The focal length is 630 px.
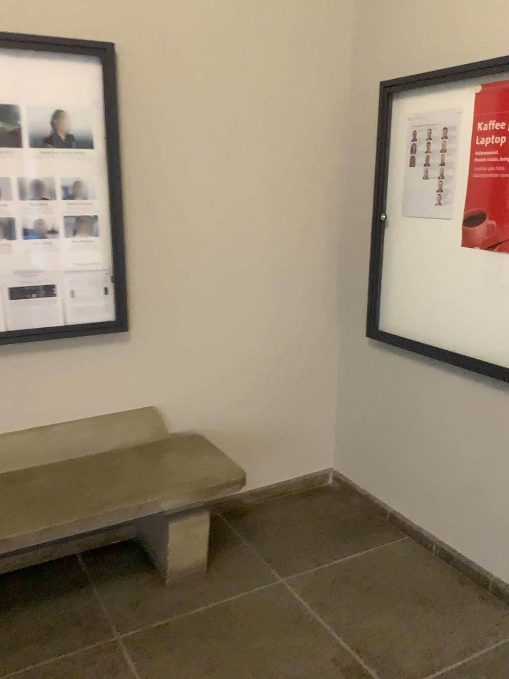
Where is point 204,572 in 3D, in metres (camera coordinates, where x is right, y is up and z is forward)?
(-0.21, -0.96, 2.60)

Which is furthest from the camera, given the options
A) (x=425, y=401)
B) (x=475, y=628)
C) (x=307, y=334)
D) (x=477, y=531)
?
(x=307, y=334)

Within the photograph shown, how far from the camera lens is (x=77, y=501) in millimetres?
2276

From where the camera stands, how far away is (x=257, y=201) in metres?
2.88

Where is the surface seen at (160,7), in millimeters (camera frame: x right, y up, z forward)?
(-374, 1319, 2478)

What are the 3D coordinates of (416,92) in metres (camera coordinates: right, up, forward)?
(0.67, 1.02, 2.60)

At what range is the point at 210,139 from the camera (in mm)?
2710

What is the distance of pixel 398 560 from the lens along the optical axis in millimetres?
2684

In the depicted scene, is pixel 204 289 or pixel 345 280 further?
pixel 345 280

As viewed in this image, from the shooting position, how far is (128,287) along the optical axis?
264 centimetres

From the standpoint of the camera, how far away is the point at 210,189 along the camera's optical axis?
109 inches

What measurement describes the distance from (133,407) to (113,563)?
2.18 feet

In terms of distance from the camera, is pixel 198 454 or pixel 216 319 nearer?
pixel 198 454

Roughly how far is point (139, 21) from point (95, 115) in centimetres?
41

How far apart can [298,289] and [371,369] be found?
529 mm

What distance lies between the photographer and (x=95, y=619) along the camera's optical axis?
7.65 feet

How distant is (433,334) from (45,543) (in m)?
1.74

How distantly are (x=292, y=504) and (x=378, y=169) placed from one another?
1662mm

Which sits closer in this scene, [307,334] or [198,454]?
[198,454]

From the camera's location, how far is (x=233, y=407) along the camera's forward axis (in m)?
3.07

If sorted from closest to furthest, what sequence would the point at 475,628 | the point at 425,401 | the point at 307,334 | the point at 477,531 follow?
the point at 475,628 < the point at 477,531 < the point at 425,401 < the point at 307,334

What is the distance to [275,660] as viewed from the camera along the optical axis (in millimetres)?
2139

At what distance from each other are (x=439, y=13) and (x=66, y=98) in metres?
1.48
